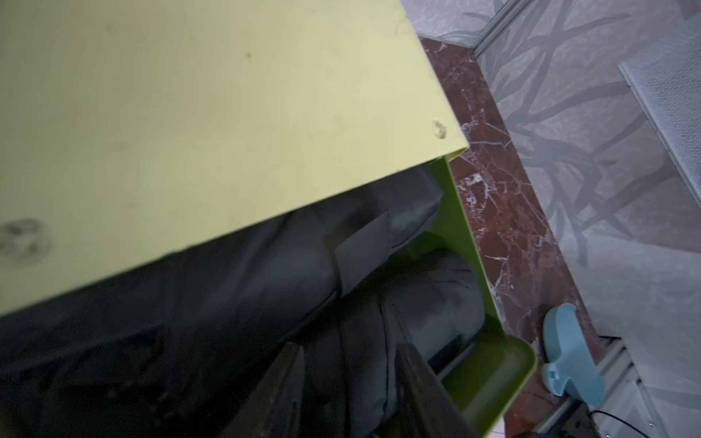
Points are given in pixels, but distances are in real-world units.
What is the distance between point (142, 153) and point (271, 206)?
0.104ft

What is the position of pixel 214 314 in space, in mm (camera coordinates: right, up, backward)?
(-40, -27, -73)

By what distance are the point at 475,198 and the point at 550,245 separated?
21.5 cm

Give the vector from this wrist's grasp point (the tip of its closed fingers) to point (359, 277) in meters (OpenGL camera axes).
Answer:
(0.004, 0.027, -0.009)

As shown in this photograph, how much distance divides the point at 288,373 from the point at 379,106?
0.10m

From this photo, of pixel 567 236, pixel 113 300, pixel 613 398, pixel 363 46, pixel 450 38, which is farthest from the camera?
pixel 450 38

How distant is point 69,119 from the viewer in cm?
5.5

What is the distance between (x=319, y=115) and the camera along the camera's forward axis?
0.277 feet

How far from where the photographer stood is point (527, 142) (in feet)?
2.04

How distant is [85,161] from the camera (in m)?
0.05

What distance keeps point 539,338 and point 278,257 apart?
1.724 ft

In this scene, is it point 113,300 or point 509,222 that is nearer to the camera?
point 113,300

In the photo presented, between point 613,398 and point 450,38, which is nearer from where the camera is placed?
point 613,398

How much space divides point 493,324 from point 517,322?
34.6 centimetres

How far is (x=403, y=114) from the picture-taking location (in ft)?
0.34

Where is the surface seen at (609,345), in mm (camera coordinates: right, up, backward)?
(545, -251, -513)

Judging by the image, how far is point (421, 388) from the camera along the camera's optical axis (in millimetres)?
69

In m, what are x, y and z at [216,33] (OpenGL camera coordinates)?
(-0.041, 0.053, -0.075)

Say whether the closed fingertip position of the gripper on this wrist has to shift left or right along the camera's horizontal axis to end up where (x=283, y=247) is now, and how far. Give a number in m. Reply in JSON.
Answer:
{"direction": "left", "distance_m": 0.023}

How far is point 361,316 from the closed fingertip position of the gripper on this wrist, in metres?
0.02

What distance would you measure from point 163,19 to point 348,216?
3.16 inches

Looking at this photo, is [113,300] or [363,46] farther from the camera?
[363,46]

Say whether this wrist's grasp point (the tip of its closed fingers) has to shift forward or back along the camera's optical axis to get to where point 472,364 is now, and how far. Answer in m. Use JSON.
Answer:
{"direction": "forward", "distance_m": 0.041}

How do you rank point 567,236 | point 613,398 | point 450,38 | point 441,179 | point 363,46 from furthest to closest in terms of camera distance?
1. point 450,38
2. point 567,236
3. point 613,398
4. point 441,179
5. point 363,46

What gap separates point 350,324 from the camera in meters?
0.11

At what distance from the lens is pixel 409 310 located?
4.78 inches

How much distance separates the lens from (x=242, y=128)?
2.79 inches
